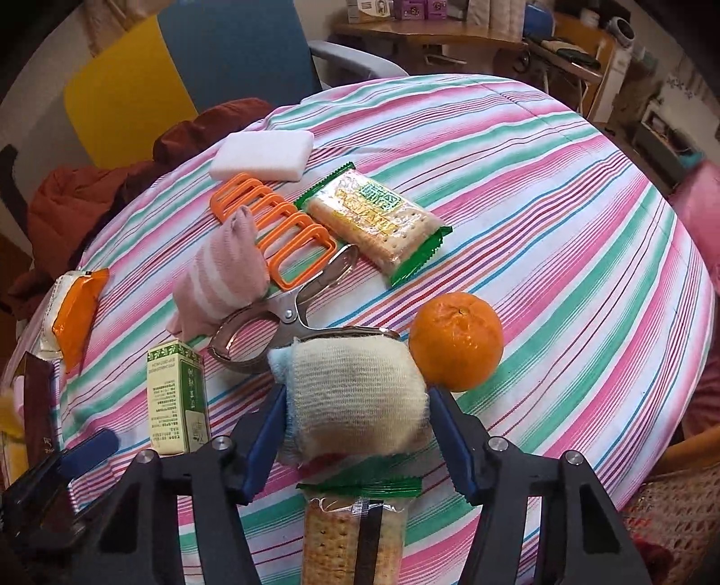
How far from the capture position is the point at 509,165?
20.4 cm

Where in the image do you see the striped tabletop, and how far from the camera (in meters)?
[540,189], 0.190 meters

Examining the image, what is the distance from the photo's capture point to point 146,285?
20.2cm

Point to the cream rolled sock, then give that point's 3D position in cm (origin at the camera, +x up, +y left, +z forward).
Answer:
(356, 396), at (-3.2, 0.1, 10.3)

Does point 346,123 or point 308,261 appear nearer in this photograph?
point 308,261

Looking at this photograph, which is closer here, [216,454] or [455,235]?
[216,454]

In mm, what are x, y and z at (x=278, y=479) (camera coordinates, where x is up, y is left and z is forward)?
(-92, 44, 130)

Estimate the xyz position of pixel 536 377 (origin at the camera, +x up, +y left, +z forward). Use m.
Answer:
(-0.037, -0.102, 0.132)

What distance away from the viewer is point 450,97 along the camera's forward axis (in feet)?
0.862

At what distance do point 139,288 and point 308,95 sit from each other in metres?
0.774

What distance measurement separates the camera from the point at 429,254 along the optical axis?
0.549ft

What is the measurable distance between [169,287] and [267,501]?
0.184 m

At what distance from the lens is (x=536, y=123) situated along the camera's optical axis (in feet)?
0.771

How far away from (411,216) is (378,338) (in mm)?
90

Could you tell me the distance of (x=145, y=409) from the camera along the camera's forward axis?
15.5cm

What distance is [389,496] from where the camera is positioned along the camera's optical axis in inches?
4.28

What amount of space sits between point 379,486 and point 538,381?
105 millimetres

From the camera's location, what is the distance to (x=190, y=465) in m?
0.061
